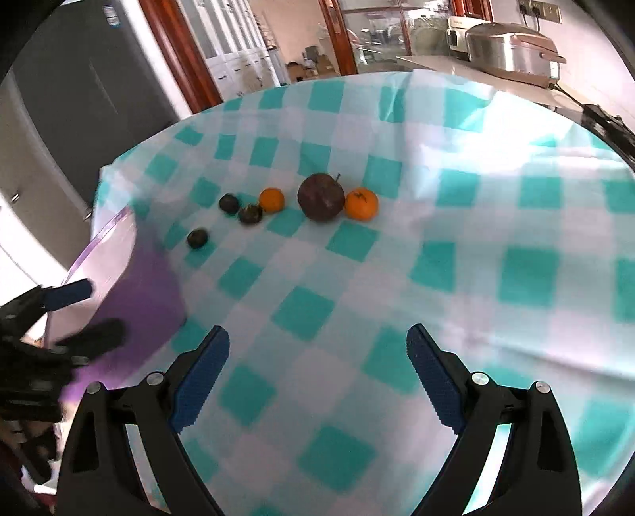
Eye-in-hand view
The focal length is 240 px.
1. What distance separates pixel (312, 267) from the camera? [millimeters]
About 331 millimeters
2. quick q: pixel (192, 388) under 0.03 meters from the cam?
No
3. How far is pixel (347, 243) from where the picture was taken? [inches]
About 13.5 inches
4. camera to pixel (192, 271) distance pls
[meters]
About 0.372 meters
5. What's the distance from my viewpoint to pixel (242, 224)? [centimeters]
About 41.5 centimeters
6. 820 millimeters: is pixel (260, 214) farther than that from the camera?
No
